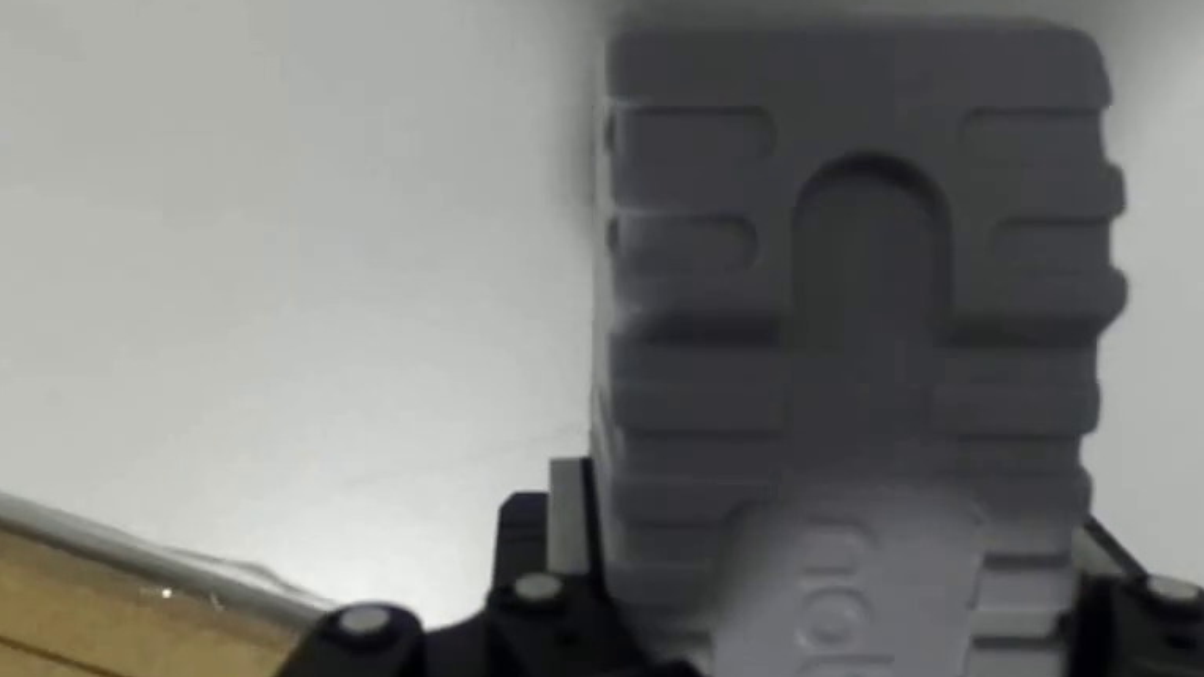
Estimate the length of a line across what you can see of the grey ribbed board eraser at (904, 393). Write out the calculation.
True size ≈ 5.8 cm
Opposite edges: (595, 385), (1097, 398)
Size in the image = √((1097 − 595)² + (398 − 385)²) = 502 px
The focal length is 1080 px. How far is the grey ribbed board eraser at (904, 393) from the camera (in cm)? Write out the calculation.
Distance = focal length × true size ÷ size in the image = 1080 × 5.8 ÷ 502 = 12.5 cm
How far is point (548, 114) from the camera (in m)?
0.177
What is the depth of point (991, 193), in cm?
12.0
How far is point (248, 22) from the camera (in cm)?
16.9
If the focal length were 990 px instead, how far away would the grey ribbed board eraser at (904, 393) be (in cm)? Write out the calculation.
Distance = focal length × true size ÷ size in the image = 990 × 5.8 ÷ 502 = 11.4 cm
